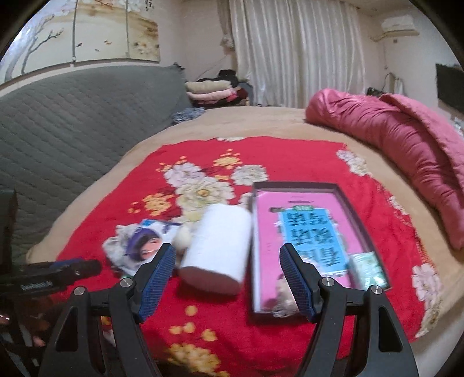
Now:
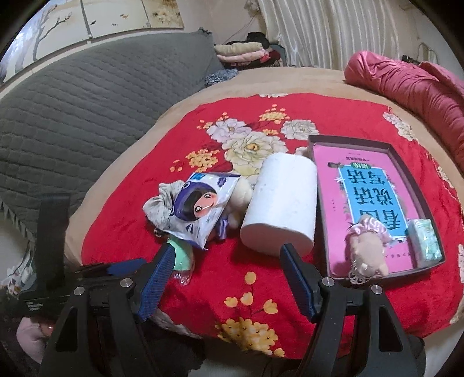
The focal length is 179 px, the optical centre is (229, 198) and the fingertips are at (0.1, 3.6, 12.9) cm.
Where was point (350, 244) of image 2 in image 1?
[278, 283]
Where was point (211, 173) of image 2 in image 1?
[159, 220]
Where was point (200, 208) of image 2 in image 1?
[146, 252]
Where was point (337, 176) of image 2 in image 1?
[277, 220]
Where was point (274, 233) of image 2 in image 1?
[206, 275]
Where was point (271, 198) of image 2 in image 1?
[203, 245]
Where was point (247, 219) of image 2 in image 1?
[184, 262]
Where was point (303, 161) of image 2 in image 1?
[238, 211]
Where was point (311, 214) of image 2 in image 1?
[239, 259]
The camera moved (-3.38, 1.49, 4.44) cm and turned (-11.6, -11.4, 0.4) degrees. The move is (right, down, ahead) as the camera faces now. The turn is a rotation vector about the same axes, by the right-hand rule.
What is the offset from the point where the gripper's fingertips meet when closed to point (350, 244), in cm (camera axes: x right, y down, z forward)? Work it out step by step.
Same point in image 1: (278, 283)
Lens distortion: too large to triangulate
Depth ≈ 18.8 cm
Right of the camera ≈ 15.8 cm
Down from the camera ≈ 6.0 cm
Offset = (right, down, depth) − fingertips = (15.8, 6.0, 18.8) − (0.1, 3.6, 12.9) = (15.7, 2.4, 5.9) cm
Between the fingers? no
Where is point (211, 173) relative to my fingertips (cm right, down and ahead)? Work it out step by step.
Same point in image 1: (159, 220)
Lens distortion: too large to triangulate
Depth ≈ 25.5 cm
Right of the camera = (x − centre x) × depth ÷ focal length = (211 − 229) × 25.5 ÷ 179 = -2.6 cm
Down from the camera = (y − centre y) × depth ÷ focal length = (173 − 198) × 25.5 ÷ 179 = -3.6 cm
Offset = (right, down, depth) − fingertips = (-2.6, -3.6, 25.5) − (0.1, 3.6, 12.9) = (-2.7, -7.2, 12.6) cm
Between the fingers? no
